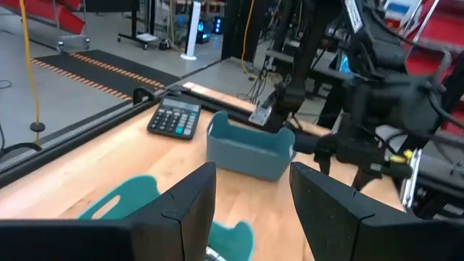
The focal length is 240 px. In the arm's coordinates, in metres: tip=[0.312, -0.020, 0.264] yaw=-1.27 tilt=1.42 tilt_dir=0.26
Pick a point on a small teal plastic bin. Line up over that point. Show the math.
Small teal plastic bin: at (254, 152)
Going straight down, the gripper lands: below the image
Gap right in the image ~ 0.076 m
Gap up in the image ~ 0.320 m
Image right, in the arm's axes = (cos(yaw), sin(yaw)) = (cos(-1.27), sin(-1.27)) = (0.296, -0.955)
Image up, in the arm's axes = (-sin(yaw), cos(yaw)) = (0.955, 0.296)
Move = gap right * image right + gap up * image up = 0.076 * (0.296, -0.955) + 0.320 * (0.955, 0.296) = (0.328, 0.022) m
Target = tip + move = (0.312, -0.020) + (0.328, 0.022) = (0.640, 0.002) m
Length of the move = sqrt(0.328**2 + 0.022**2) = 0.329 m
Lined up to begin with (within 0.02 m)? 0.329 >= 0.02, so no
